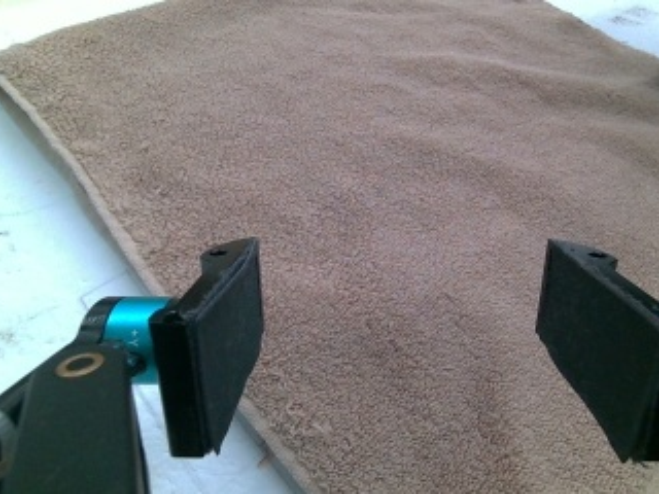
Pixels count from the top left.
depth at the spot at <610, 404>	0.076 m.
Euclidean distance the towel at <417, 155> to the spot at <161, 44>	0.167 m.
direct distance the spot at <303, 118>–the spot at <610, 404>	0.203 m.
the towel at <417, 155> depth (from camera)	0.233 m.
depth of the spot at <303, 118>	0.242 m.
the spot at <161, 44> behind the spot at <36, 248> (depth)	0.073 m.
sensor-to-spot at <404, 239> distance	0.204 m.
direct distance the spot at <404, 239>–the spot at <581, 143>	0.130 m.
